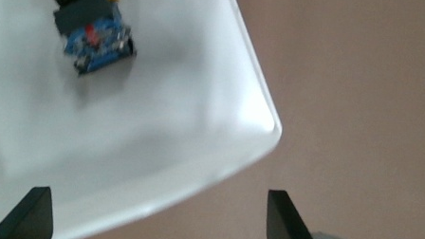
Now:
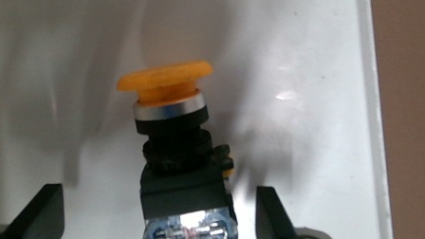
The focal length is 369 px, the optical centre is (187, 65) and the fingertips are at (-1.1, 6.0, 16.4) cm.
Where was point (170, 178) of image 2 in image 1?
[72, 4]
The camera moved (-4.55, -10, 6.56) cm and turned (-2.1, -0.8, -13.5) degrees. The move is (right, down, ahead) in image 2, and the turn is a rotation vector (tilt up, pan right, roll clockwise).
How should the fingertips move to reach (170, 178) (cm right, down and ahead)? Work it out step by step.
In image 1: (72, 4)
Lens distortion: small
Corrected for the turn = (72, 4) rotated by (2.1, 0.8, 13.5) degrees = (96, -34)
Shift in y = -34 - 178 = -212 px
Pixels from centre = -34 - 65 = -99 px
Depth = (focal length · move down - pixels from centre · move ahead) / shift = (369 · (-10) - (-99) · 6.56) / (-212) = (-3690 - (-649.44)) / (-212) = -3040.56 / (-212) = 14.3 cm
Right of the camera = (x - centre x) · depth / focal length = (170 - 187) · 14.3 / 369 = -0.7 cm
Down from the camera = (y - centre y) · depth / focal length = (178 - 65) · 14.3 / 369 = 4.4 cm
From the fingertips = (right, down, depth) - fingertips = (-0.7, 4.4, 14.3) - (-1.1, 6.0, 16.4) = (0.4, -1.6, -2.1) cm
Between the fingers? maybe
